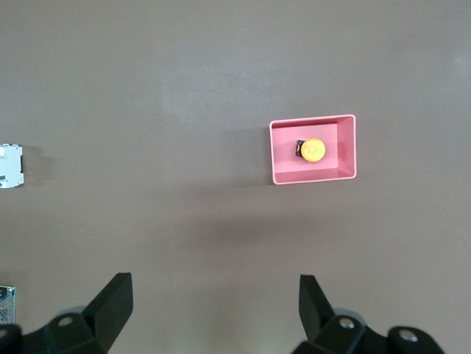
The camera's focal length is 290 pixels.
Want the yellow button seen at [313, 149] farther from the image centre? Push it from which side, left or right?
left
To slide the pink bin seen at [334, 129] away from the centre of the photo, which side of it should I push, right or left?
left
